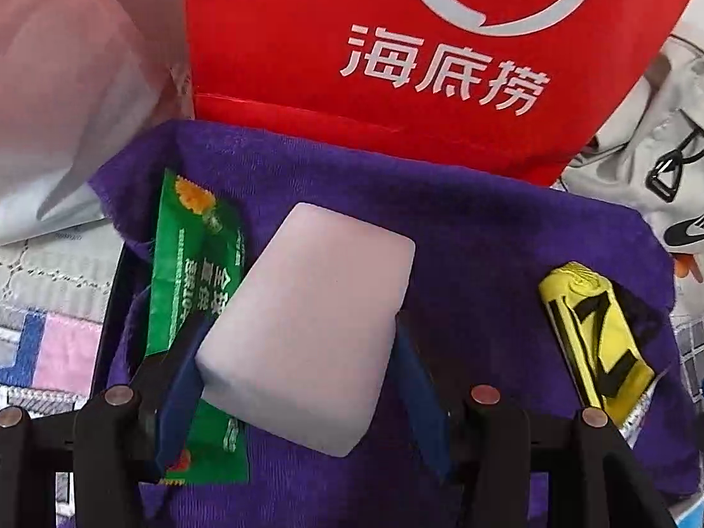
Prompt: Adding atmospheric haze in post, where far objects fade toward gray, which of the white foam block at 294,359 or the green packet at 199,235 would fade more toward gray? Answer in JSON.
Response: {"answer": "the green packet"}

Prompt: If pixel size alone were used to judge real size, would that method overestimate or underestimate the green packet at 199,235 relative to the white foam block at 294,359? Answer in JSON.
Response: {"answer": "underestimate"}

